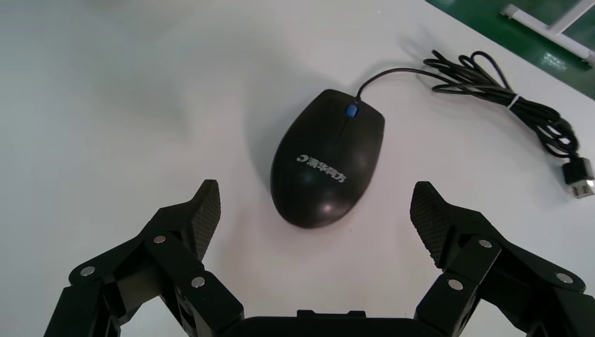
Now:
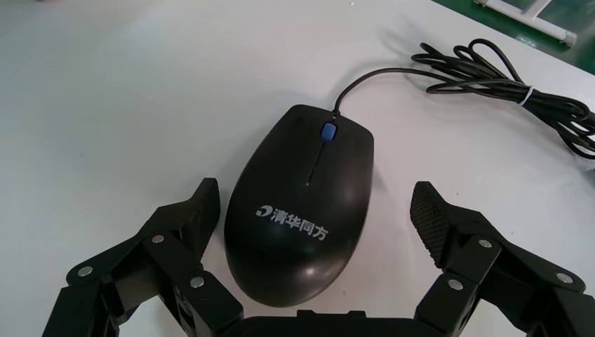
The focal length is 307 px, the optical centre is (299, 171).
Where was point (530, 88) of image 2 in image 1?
[516, 95]
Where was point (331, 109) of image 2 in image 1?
[354, 95]
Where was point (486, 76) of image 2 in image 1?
[482, 82]
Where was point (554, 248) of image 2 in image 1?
[518, 222]
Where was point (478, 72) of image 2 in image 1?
[475, 78]
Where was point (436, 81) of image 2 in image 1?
[441, 82]
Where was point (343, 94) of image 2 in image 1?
[364, 85]
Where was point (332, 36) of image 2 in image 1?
[360, 38]
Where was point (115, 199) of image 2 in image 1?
[185, 145]
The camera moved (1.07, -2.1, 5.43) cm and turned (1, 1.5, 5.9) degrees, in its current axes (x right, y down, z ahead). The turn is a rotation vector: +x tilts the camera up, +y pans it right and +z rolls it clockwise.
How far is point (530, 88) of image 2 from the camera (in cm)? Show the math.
Same point in image 1: (516, 95)
Lens distortion: small
Without the rotation = (516, 95) rotated by (-1, -1.5, -5.9) degrees = (495, 81)
Shift in x = 495 - 530 = -35 px
Pixels from centre = 495 - 299 = 196 px
Depth = (focal length * move right - pixels from centre * move ahead) / shift = (307 * 1.07 - 196 * 5.43) / (-35) = (328.49 - 1064.28) / (-35) = -735.79 / (-35) = 21.0 cm
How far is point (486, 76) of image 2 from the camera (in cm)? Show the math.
Same point in image 1: (482, 82)
Lens distortion: small
Without the rotation = (482, 82) rotated by (-1, -1.5, -5.9) degrees = (461, 71)
Shift in x = 461 - 486 = -25 px
Pixels from centre = 461 - 299 = 162 px
Depth = (focal length * move right - pixels from centre * move ahead) / shift = (307 * 1.07 - 162 * 5.43) / (-25) = (328.49 - 879.66) / (-25) = -551.17 / (-25) = 22.0 cm
